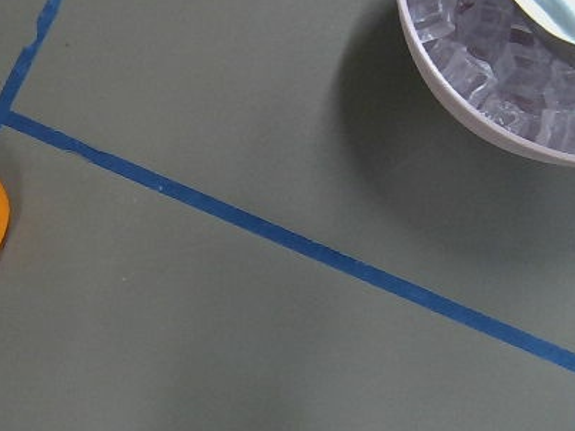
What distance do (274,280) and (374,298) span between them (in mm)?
61

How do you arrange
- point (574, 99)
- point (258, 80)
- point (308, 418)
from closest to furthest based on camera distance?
point (574, 99) → point (308, 418) → point (258, 80)

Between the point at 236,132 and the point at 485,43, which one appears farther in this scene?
the point at 236,132

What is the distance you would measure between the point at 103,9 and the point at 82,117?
71 millimetres

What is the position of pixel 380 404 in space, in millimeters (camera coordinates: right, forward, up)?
(54, 385, -110)

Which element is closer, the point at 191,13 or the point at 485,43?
the point at 485,43

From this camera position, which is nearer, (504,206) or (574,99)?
(574,99)

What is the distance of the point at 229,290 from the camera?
1.298ft

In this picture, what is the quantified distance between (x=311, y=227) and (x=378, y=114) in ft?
0.266

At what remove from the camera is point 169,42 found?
16.35 inches

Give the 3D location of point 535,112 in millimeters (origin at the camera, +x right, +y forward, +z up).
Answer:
(132, 349, 55)

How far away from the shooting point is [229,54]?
413mm

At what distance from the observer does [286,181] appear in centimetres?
40.2

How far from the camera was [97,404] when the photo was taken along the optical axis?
39.1cm

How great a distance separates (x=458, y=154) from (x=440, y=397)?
14.5cm

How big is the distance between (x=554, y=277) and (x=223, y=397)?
0.683ft

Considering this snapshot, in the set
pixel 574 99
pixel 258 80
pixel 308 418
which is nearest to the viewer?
pixel 574 99

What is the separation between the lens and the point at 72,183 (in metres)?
0.407

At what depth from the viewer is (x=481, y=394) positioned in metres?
0.383

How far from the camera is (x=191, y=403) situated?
0.389 metres

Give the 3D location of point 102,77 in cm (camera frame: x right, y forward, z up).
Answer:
(-11.6, 41.4, 8.6)

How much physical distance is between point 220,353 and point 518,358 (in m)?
0.175

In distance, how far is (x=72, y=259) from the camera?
40.1 centimetres
